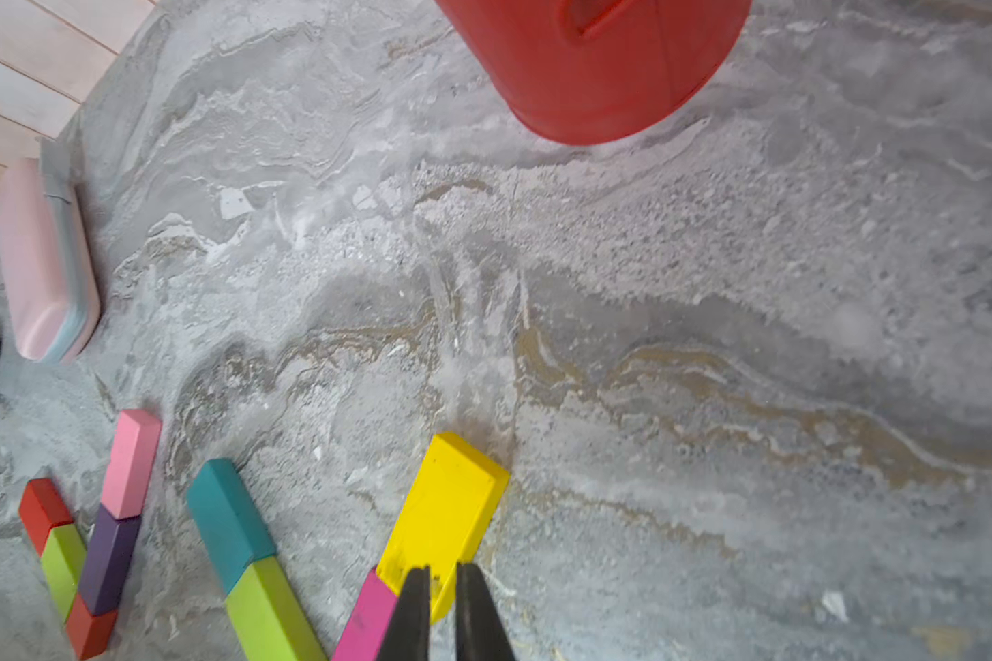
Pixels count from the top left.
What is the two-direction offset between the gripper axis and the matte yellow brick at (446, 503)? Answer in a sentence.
Aligning the claw with the matte yellow brick at (446, 503) in the end effector's frame takes 0.2 centimetres left and 4.4 centimetres down.
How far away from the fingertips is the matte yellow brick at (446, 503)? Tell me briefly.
About 8.0 centimetres from the matte yellow brick at (446, 503).
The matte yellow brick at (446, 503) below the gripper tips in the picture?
No.
